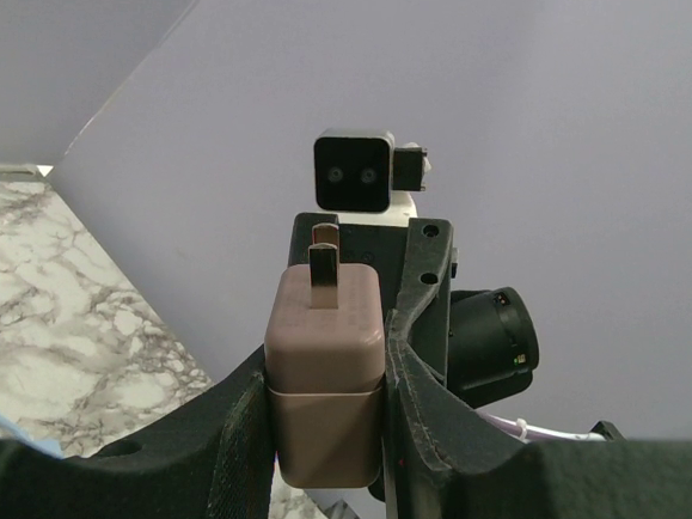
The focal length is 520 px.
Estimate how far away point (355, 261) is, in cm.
25.4
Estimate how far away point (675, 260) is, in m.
0.699
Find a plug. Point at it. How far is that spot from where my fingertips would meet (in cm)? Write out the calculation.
Where the fingertips would meet: pixel (332, 349), depth ≈ 14.9 cm
Plug: pixel (325, 321), depth ≈ 11.3 cm
Forward = object depth - fingertip depth = 11.3 - 14.9 = -3.6 cm
Right of the fingertips ≈ 0.0 cm
Down from the fingertips ≈ -1.1 cm
Straight-line distance = √(forward² + right² + down²) = √((-3.6)² + 0.0² + (-1.1)²) = 3.8 cm
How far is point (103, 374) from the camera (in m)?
0.655
